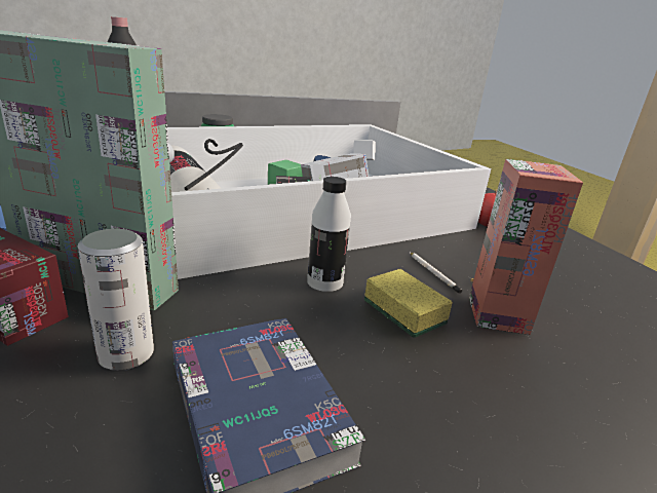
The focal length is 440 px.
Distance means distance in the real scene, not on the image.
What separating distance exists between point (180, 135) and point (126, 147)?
0.48 metres

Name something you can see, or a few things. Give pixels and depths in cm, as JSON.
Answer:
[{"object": "box", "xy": [522, 243], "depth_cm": 50.7}, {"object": "block", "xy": [364, 148], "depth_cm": 91.8}, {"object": "pen", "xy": [436, 273], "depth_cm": 67.0}, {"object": "book", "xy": [262, 411], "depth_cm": 36.8}]

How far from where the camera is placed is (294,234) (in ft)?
2.18

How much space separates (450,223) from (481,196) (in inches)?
3.24

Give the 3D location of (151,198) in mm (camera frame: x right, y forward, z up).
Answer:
(-194, 484, 52)

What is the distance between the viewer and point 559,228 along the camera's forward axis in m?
0.49

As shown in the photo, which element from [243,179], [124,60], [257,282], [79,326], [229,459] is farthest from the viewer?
[243,179]

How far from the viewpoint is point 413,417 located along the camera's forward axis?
1.367 feet

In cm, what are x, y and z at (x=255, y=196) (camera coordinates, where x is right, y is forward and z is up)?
(-10.1, 60.7, 6.8)

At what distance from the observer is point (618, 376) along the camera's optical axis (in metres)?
0.50

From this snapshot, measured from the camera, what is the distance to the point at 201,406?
0.37 m

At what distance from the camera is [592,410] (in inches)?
17.55

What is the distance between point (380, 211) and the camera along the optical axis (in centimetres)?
72.8

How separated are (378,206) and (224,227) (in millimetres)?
256

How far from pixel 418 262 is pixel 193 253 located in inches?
13.65

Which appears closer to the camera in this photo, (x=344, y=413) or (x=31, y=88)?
(x=344, y=413)

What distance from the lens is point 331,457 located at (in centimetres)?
34.4

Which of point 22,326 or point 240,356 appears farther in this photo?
point 22,326
